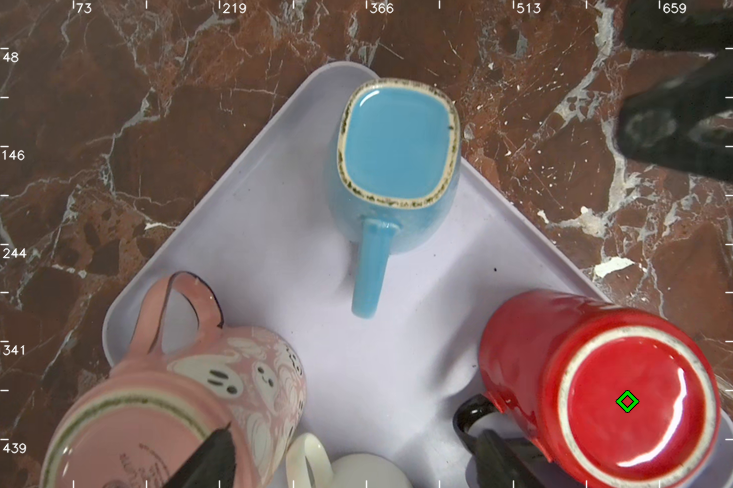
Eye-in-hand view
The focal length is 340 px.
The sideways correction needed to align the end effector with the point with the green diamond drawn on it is 126 mm to the right.
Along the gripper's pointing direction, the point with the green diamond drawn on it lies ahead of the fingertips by 48 mm.
